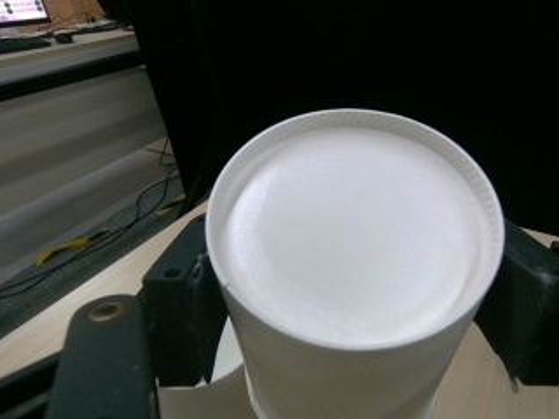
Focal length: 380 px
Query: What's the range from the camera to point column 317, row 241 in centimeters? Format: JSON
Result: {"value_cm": 7.6}
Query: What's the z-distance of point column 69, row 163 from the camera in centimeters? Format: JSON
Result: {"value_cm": 156.9}
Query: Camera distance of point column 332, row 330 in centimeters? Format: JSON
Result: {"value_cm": 6.5}
